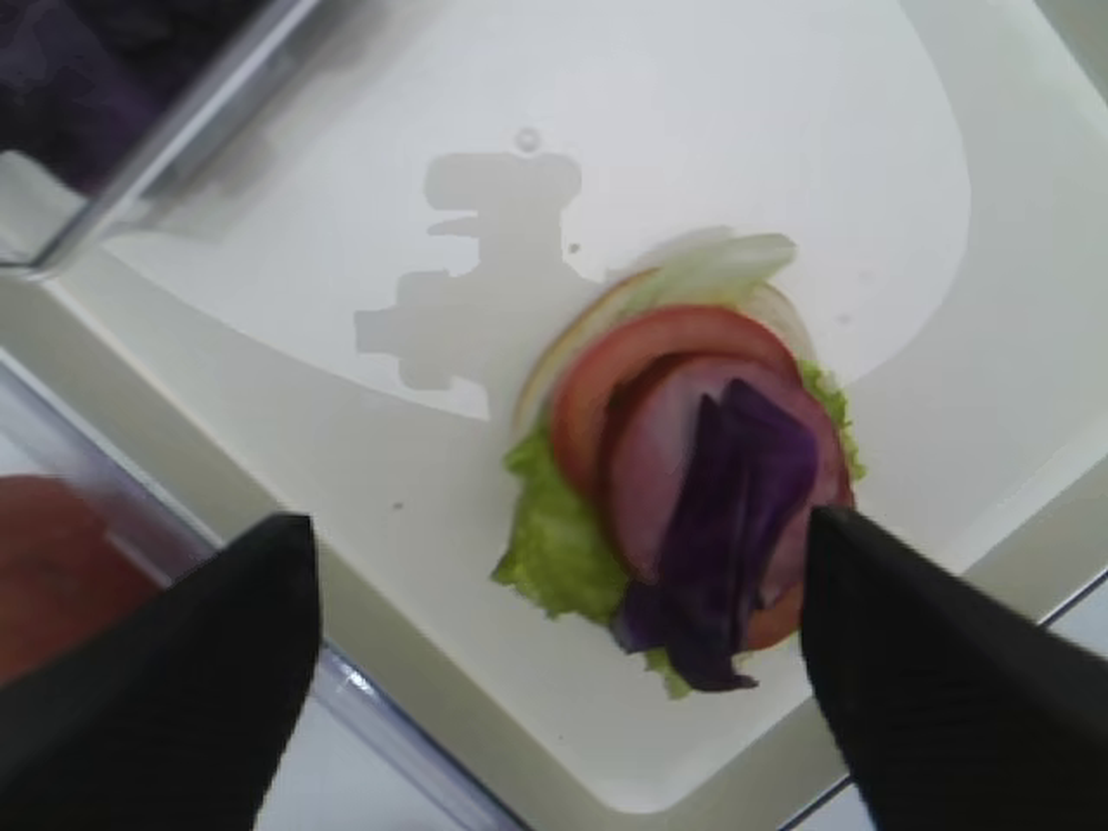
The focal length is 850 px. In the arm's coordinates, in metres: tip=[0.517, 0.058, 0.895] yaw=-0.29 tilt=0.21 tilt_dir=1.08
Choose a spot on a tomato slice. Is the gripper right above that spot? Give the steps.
Tomato slice: at (598, 390)
Spot straight below the gripper: (543, 436)
Error right in the image ≈ 0.012 m
Error up in the image ≈ 0.012 m
Image right, in the arm's axes = (cos(yaw), sin(yaw)) = (cos(-0.29), sin(-0.29)) = (0.958, -0.286)
Image up, in the arm's axes = (-sin(yaw), cos(yaw)) = (0.286, 0.958)
Move = error right * image right + error up * image up = 0.012 * (0.958, -0.286) + 0.012 * (0.286, 0.958) = (0.015, 0.008) m
New position = tip + move = (0.517, 0.058) + (0.015, 0.008) = (0.532, 0.066) m
Distance to move = sqrt(0.015^2 + 0.008^2) = 0.017 m
Lined up (within 0.02 m)? 0.017 < 0.02, so yes
